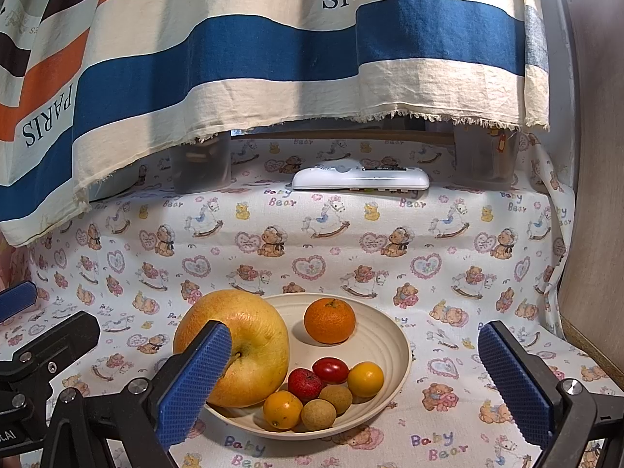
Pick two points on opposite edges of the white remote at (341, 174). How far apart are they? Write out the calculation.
True size ≈ 13.5 cm
Endpoints: (295, 174), (427, 176)
Size in pixels = √((427 − 295)² + (176 − 174)²) = 132 px
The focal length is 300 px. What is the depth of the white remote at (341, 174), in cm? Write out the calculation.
Distance from the camera = focal length × true size ÷ size in pixels = 300 × 13.5 ÷ 132 = 30.7 cm
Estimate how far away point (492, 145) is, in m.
0.30
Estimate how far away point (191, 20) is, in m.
0.19
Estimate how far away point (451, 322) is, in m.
0.34
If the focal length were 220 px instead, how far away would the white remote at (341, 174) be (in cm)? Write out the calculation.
Distance from the camera = focal length × true size ÷ size in pixels = 220 × 13.5 ÷ 132 = 22.5 cm
